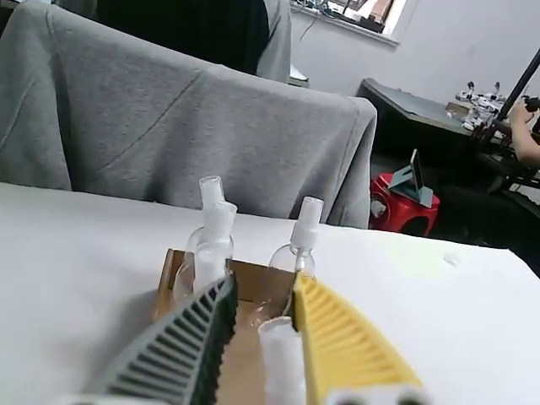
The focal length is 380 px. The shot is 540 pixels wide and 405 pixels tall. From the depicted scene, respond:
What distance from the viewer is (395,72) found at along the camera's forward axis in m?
2.549

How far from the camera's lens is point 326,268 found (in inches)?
18.00

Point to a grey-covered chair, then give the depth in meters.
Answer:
(210, 126), 0.455 meters

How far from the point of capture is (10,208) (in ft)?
1.295

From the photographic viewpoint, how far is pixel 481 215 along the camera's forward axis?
1466 mm

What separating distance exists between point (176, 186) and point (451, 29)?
2579 mm

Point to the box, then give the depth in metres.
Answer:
[168,270], 0.349 metres

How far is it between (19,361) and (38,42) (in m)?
0.305

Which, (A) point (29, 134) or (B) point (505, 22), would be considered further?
(B) point (505, 22)

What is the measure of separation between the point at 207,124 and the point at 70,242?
19.6 centimetres

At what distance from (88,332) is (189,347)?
0.260 metres

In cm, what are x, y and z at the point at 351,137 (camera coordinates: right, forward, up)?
(10.9, 51.5, 8.9)

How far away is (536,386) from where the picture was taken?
392mm

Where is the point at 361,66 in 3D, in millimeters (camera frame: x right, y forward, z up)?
(591, 2493, 900)

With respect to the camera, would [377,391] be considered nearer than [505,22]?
Yes

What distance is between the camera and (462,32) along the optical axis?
2.461 meters

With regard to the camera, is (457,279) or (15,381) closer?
(15,381)

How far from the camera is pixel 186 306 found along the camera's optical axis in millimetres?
99

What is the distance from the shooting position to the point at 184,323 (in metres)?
0.094
